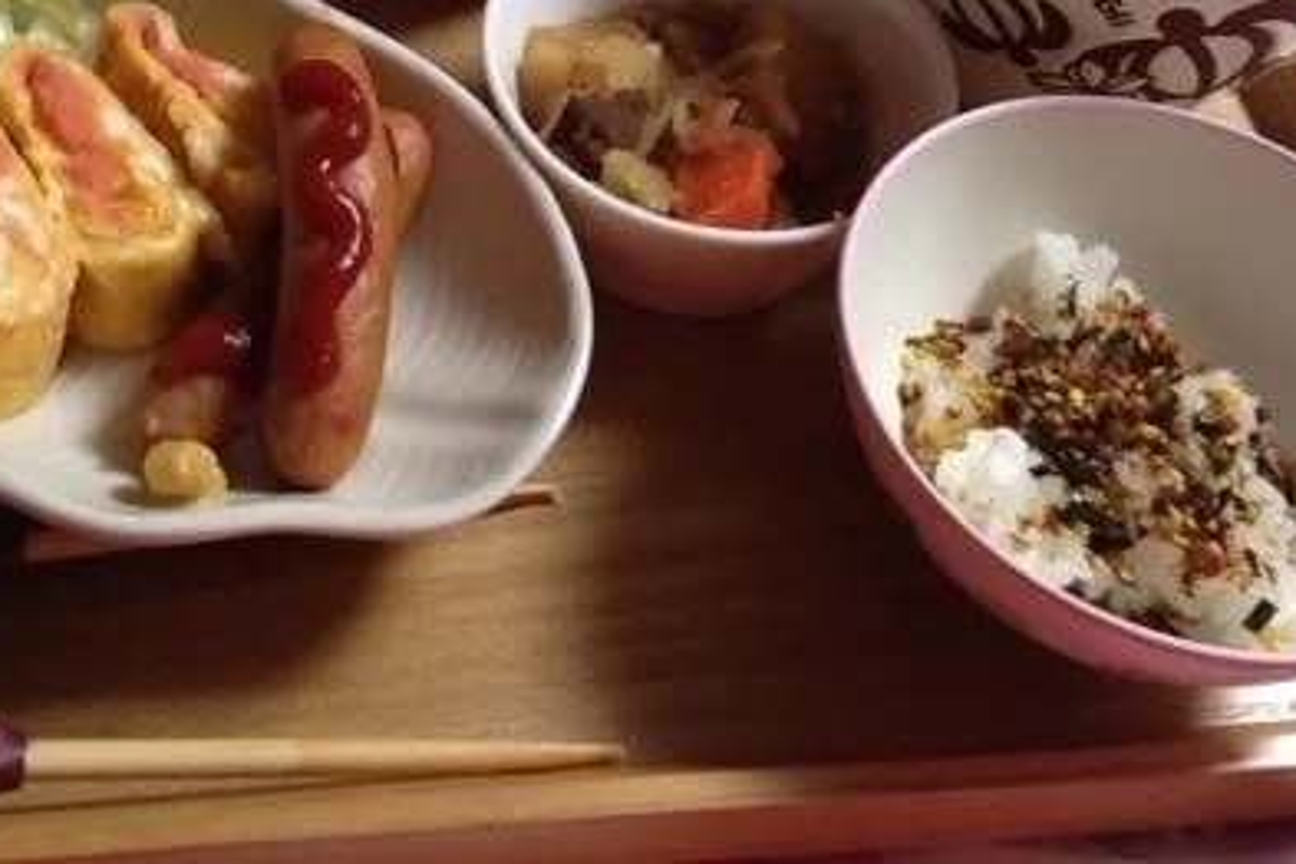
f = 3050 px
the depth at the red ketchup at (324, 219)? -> 57.5 centimeters.
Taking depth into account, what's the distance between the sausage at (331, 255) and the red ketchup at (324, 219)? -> 0.8 centimeters.
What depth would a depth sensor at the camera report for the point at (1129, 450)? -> 58.1 centimeters.
